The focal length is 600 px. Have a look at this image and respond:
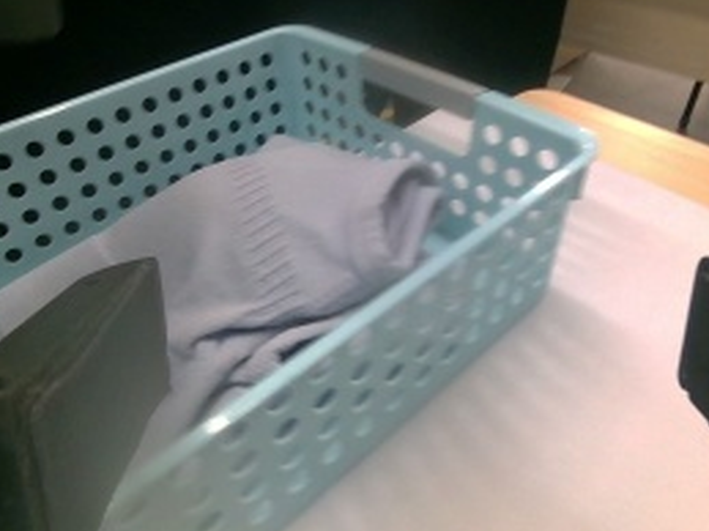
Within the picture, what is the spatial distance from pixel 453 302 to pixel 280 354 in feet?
0.212

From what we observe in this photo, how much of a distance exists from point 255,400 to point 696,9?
1.368 metres

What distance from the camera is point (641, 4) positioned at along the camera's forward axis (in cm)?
124.5

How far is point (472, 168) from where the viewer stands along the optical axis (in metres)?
0.282

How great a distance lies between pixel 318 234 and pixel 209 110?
15.7cm

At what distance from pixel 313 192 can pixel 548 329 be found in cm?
12.2

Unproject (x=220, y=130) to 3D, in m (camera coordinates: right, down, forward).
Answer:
(-0.079, -0.080, 0.350)

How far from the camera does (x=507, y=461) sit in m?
0.223

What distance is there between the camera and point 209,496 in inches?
6.50

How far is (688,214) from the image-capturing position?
0.317 m

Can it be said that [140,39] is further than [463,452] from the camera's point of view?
Yes

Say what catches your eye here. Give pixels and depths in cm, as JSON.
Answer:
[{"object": "basket", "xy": [450, 264], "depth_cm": 18.6}, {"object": "cloth", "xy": [297, 247], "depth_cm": 23.4}]

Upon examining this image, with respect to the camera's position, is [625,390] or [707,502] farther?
[625,390]

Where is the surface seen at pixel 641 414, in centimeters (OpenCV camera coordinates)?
(11.4, 5.9, 23.3)

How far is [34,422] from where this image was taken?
62 millimetres

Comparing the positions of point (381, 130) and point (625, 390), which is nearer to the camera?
point (625, 390)

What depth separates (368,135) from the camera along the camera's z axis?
33.2 centimetres

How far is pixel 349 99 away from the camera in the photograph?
0.332 metres
